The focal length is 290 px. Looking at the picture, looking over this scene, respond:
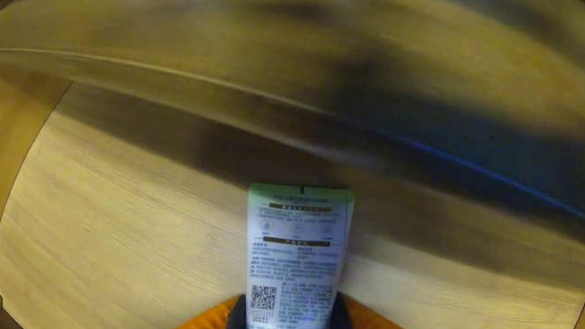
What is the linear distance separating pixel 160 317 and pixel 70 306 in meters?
0.09

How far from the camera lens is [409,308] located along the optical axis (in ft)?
0.42

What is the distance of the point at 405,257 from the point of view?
0.14 m

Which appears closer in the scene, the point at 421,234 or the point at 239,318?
the point at 239,318

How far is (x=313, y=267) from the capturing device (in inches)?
4.66

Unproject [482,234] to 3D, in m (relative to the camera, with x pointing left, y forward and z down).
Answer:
(-0.110, 0.138, 0.044)

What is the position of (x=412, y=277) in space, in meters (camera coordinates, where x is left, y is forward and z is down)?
(-0.064, 0.135, 0.068)

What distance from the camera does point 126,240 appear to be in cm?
15.1

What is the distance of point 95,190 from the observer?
0.17 m

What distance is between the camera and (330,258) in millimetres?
119

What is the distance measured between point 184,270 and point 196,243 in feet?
0.06

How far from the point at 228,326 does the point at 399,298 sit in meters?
0.09

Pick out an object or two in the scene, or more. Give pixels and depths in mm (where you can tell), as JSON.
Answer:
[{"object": "white squeeze tube", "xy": [290, 291], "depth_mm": 116}, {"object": "wooden countertop", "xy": [290, 24]}, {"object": "open wooden drawer", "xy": [111, 237], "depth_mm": 153}]

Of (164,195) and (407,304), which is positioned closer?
(407,304)

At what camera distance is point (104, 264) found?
147 mm

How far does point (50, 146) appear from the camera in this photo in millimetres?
182

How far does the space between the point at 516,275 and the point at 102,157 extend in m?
0.28

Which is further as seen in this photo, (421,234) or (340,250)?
(421,234)
